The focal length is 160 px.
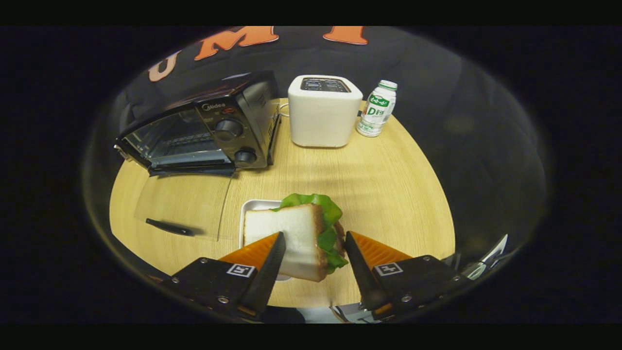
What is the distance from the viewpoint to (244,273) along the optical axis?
0.069 meters

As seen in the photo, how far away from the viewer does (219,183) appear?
0.898ft

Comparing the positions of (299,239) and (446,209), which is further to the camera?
(446,209)

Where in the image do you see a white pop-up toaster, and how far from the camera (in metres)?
(323, 113), 0.244 metres

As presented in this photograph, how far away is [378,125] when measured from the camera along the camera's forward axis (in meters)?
0.326

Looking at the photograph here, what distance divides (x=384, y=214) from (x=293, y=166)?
19.4 centimetres

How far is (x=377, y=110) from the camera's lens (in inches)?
11.57

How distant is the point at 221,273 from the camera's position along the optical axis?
64mm

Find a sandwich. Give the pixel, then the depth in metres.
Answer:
(296, 238), 0.142 metres

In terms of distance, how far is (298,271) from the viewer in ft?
0.420

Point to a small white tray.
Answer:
(252, 207)

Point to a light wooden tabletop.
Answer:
[388,194]

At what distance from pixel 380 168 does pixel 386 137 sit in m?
0.122

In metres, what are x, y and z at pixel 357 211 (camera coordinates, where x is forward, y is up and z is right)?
(0.261, -0.059, 0.073)

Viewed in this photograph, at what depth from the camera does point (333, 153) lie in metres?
0.318

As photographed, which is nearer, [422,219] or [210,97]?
[210,97]

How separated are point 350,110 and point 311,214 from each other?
202 millimetres

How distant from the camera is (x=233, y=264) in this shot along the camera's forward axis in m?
0.076

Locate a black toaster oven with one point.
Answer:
(204,126)

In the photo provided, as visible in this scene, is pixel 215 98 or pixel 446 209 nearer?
pixel 215 98

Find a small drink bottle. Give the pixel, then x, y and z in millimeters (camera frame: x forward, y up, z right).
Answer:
[377,109], at (290, 178, 136)

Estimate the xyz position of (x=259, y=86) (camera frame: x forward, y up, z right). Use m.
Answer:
(0.192, 0.167, -0.084)
